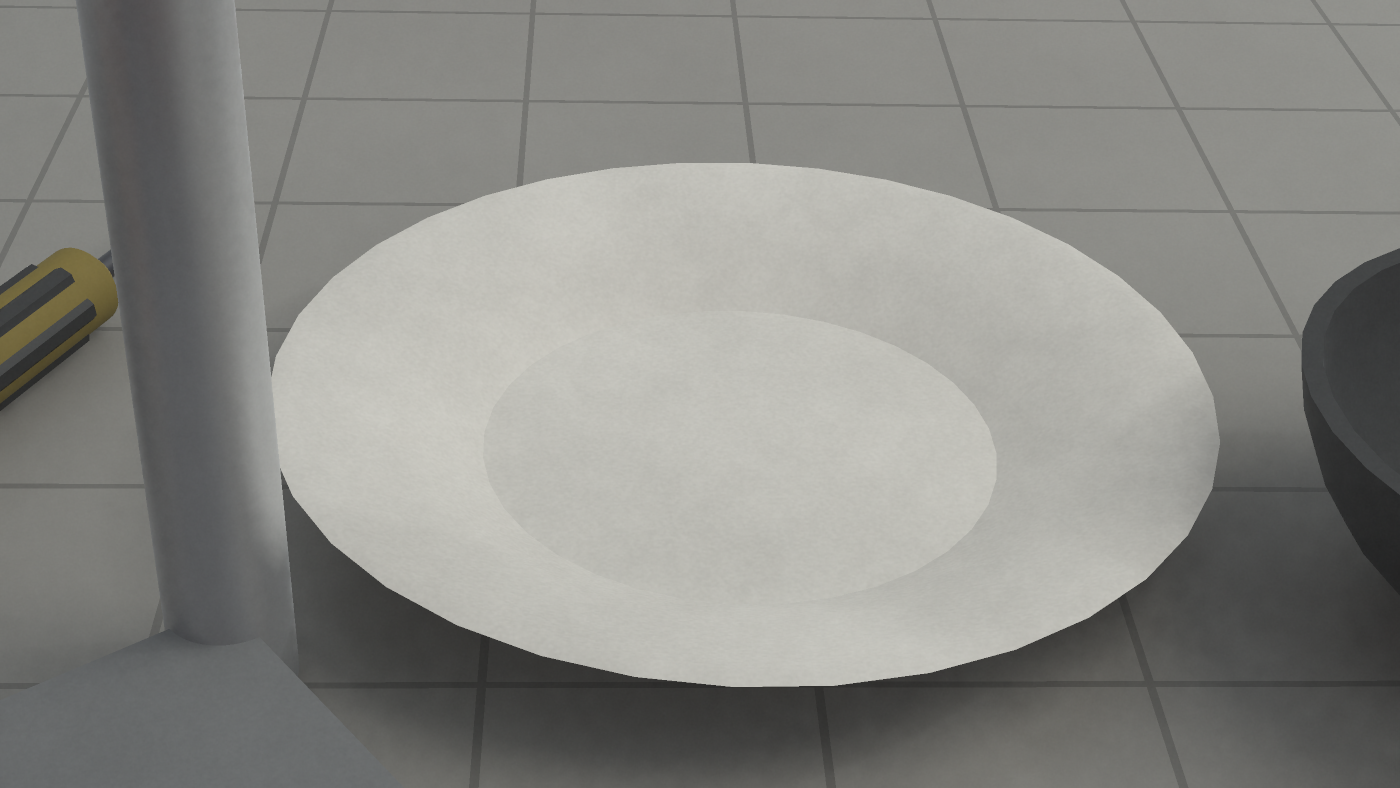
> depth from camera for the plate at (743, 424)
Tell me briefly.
Around 33.1 cm.
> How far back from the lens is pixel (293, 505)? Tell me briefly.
The camera is 31.7 cm from pixel (293, 505).
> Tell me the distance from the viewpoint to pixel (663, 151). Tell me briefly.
41.9 cm or so.
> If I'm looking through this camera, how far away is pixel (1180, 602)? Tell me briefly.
Looks like 30.3 cm.
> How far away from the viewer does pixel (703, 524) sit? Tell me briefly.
Close to 30.9 cm.
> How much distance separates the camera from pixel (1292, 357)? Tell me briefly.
Looks like 36.1 cm.
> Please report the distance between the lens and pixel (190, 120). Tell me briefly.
It's roughly 23.2 cm from the lens.
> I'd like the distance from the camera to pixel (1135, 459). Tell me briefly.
Somewhere near 31.0 cm.
